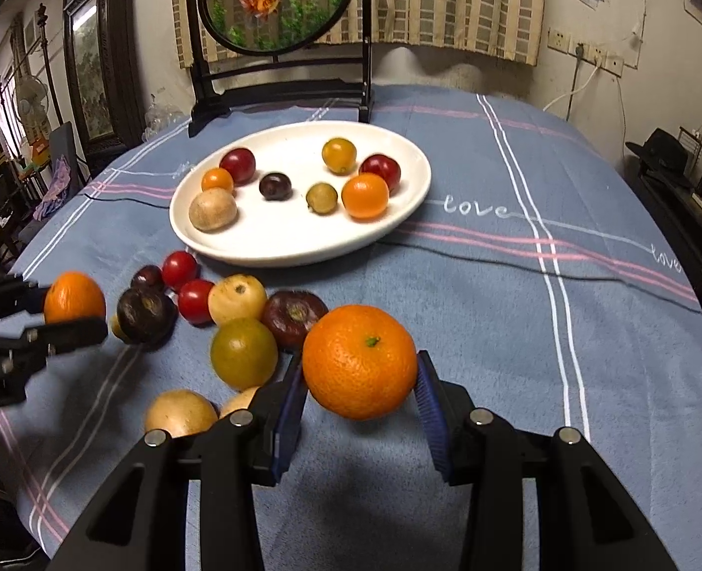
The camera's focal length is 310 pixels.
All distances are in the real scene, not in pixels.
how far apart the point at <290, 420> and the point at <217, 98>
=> 0.651 metres
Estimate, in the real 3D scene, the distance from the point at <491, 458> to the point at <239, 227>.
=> 0.263 metres
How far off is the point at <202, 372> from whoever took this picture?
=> 0.175 metres
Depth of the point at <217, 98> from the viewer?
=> 0.503 metres
